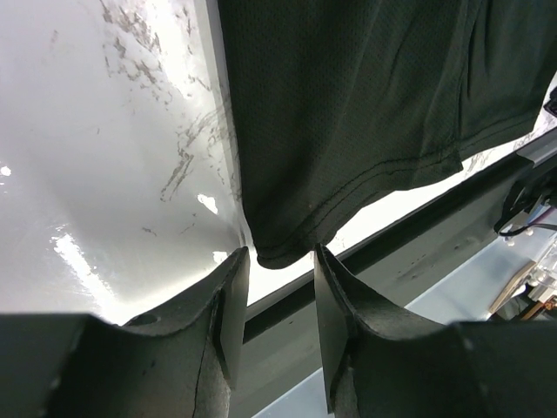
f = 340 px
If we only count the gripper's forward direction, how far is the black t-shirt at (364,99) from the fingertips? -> 3.8 centimeters.
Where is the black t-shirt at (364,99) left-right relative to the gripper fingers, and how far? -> Right 3.4 centimeters.
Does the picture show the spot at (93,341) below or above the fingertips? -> Below.
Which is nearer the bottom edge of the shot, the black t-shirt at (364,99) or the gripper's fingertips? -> The gripper's fingertips.
